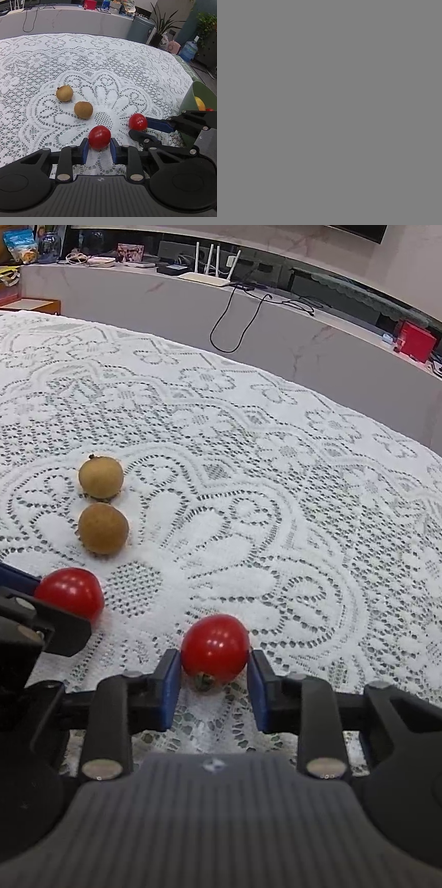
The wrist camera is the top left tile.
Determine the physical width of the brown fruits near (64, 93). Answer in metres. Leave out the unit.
0.028
